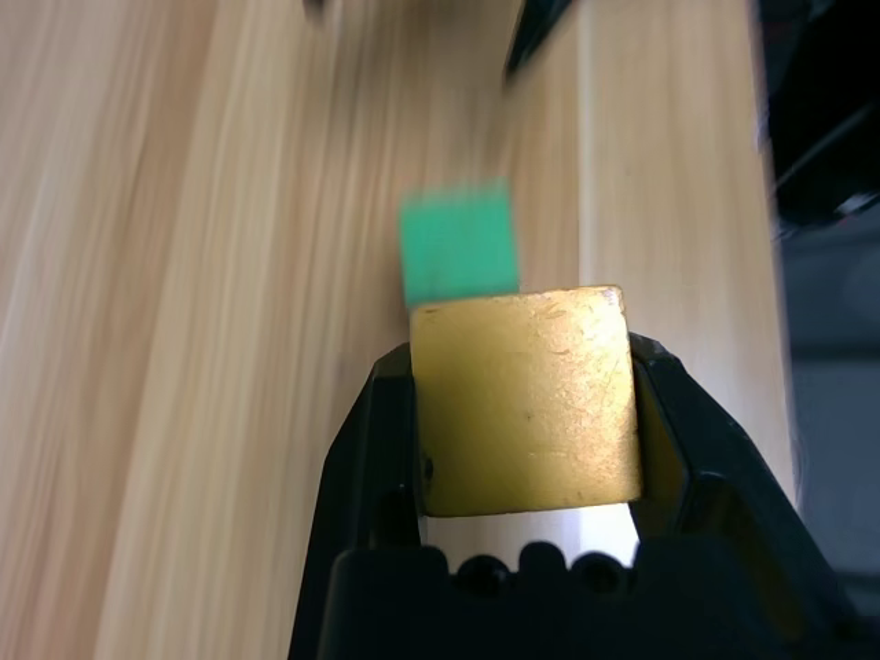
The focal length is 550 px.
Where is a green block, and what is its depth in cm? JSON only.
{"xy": [461, 248], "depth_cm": 19.3}
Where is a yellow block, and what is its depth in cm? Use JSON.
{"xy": [530, 399], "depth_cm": 9.9}
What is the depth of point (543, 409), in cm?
9.9
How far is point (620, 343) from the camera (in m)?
0.099
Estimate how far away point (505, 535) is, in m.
0.240
